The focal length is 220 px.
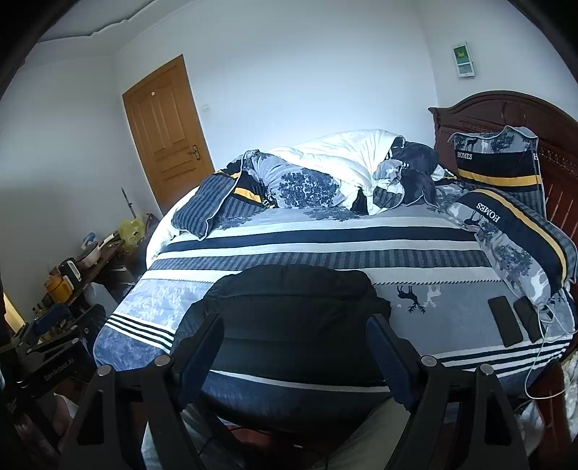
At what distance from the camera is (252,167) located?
4.023 feet

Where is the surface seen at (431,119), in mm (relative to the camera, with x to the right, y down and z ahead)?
(1363, -1331, 1578)

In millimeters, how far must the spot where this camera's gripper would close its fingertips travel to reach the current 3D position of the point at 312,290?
403

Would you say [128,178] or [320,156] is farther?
[128,178]

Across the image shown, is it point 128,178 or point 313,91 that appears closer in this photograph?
point 313,91

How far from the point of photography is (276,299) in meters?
0.507

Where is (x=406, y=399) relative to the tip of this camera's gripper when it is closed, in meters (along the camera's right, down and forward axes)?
(0.047, 0.025, -0.059)

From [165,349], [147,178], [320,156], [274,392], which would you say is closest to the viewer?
[274,392]

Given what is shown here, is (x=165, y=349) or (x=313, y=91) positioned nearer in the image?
(x=165, y=349)

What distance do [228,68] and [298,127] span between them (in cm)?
97.1

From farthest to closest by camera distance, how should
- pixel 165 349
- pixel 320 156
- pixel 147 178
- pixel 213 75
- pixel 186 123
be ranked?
pixel 147 178, pixel 186 123, pixel 213 75, pixel 320 156, pixel 165 349

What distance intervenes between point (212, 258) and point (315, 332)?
670 millimetres

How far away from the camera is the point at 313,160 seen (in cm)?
110.1

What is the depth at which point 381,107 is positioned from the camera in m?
1.633

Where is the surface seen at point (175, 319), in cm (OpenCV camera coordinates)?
(-40.5, 22.2, 66.6)

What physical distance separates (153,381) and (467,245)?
0.932 m

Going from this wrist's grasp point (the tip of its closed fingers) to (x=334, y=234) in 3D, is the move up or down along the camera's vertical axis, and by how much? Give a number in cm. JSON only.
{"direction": "up", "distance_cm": 11.6}

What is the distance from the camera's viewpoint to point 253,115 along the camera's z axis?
1.843 m

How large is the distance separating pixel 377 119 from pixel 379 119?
22 millimetres

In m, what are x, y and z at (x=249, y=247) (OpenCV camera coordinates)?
(-0.187, -0.030, 0.954)

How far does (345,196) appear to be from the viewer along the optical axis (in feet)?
3.399

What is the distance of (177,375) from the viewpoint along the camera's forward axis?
0.247 ft

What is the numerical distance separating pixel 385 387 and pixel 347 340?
13.9 cm

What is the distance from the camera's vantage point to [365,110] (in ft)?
5.537

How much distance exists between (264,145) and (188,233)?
126.8 cm

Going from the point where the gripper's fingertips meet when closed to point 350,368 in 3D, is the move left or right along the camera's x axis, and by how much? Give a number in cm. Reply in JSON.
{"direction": "right", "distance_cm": 11.6}

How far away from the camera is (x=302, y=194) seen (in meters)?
1.121
